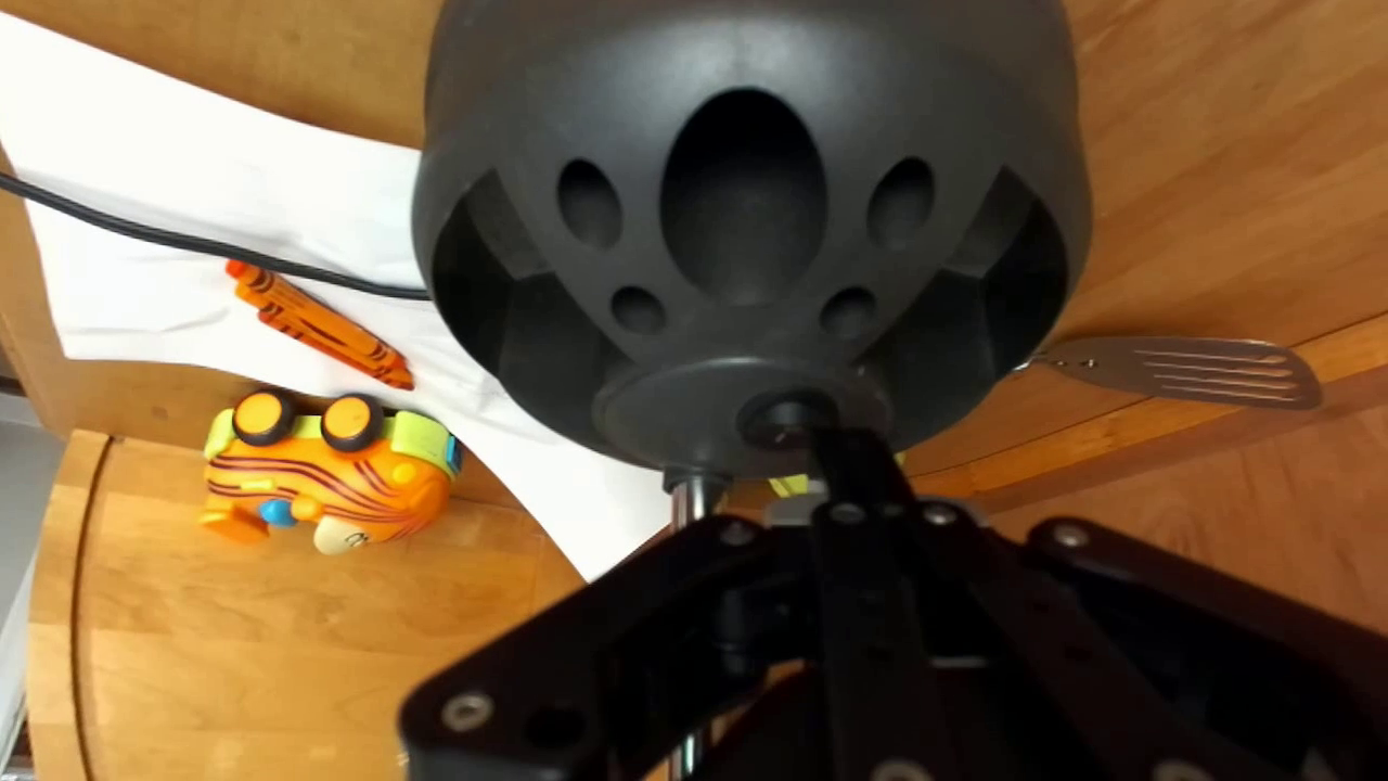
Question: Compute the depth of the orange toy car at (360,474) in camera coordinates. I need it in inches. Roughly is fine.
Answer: It's about 15 in away.

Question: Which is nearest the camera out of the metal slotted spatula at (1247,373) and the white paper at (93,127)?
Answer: The nearer one is the white paper.

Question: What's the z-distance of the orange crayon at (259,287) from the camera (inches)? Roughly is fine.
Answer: Around 11 in.

